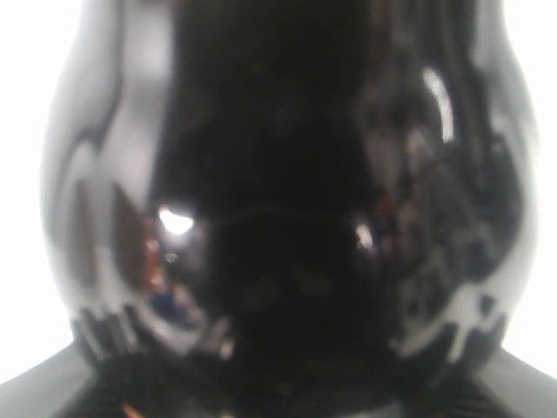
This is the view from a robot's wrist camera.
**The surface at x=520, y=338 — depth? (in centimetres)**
21

